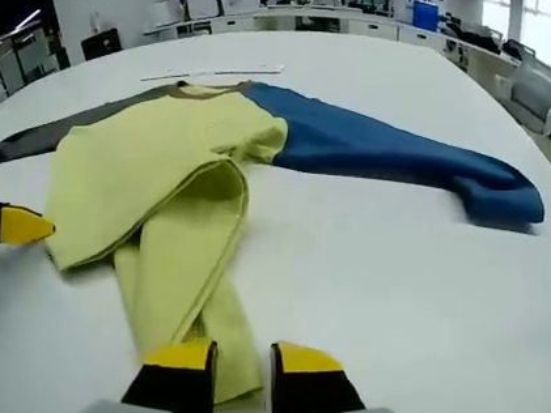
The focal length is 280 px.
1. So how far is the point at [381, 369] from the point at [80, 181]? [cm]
~28.5 centimeters.
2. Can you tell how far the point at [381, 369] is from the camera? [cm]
~11.2 centimeters.
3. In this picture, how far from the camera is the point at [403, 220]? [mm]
~184 millimeters.
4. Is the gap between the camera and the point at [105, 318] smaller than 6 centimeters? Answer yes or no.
No.
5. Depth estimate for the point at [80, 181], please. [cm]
~21.9 centimeters.
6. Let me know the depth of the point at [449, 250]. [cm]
~16.2 centimeters.
